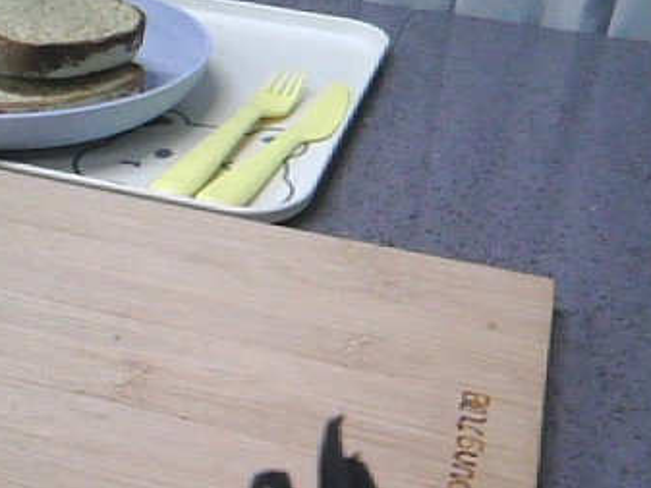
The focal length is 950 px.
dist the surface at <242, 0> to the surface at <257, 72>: 14 cm
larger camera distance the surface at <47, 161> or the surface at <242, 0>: the surface at <242, 0>
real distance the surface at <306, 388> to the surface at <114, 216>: 14 cm
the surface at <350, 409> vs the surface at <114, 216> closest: the surface at <350, 409>
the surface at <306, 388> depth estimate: 34 cm
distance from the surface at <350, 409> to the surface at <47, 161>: 24 cm
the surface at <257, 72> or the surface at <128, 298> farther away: the surface at <257, 72>
